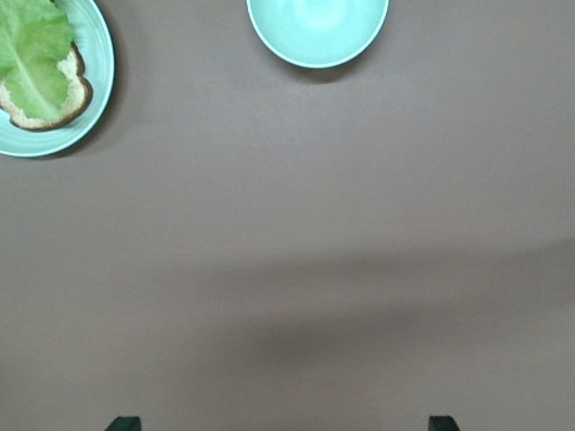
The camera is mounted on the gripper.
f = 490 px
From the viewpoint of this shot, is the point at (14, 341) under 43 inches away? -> yes
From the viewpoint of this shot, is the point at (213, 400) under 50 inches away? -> yes
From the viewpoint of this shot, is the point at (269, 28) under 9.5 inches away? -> no
